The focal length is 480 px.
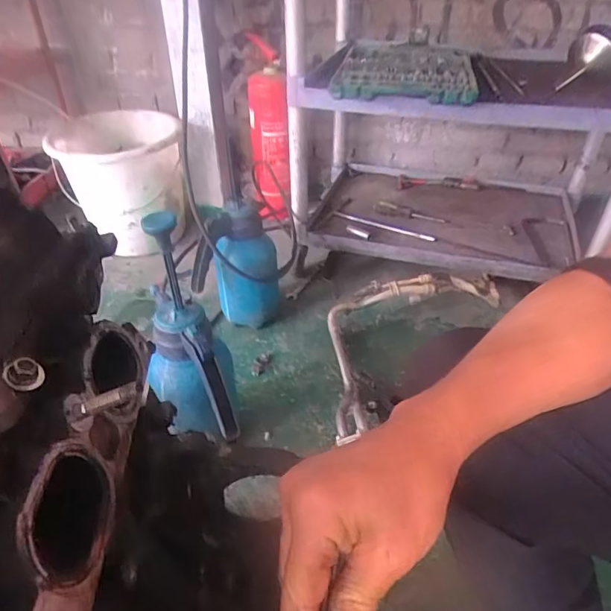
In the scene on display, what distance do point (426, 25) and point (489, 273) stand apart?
693 mm

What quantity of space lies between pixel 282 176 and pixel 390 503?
48.06 inches

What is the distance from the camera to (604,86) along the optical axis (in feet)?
3.026

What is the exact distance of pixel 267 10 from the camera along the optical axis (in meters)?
1.273

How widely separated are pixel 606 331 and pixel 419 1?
1.214 m

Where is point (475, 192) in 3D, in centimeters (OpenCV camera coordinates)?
(48.1, -32.0, 135.4)

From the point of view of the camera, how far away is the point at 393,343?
1051 mm

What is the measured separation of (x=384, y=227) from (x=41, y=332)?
1007mm

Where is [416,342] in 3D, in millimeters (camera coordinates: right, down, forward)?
(247, 82, 1059)

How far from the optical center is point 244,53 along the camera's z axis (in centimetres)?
132.2

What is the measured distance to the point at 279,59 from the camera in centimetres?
124.1

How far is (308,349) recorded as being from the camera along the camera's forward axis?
3.368ft

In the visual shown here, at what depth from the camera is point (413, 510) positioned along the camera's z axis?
233 millimetres

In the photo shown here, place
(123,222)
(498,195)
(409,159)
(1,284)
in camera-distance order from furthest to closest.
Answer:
(409,159) > (498,195) > (123,222) > (1,284)

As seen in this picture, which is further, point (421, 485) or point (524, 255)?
point (524, 255)

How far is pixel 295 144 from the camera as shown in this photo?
1061mm

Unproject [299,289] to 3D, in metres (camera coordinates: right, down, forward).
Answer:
(-0.014, -0.039, 1.165)

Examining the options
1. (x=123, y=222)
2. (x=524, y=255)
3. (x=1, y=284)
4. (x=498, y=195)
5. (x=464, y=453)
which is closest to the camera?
(x=1, y=284)

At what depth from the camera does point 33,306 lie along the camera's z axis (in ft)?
0.812

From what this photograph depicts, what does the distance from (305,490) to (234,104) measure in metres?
1.319

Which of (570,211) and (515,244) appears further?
(570,211)

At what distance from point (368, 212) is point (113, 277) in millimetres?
681
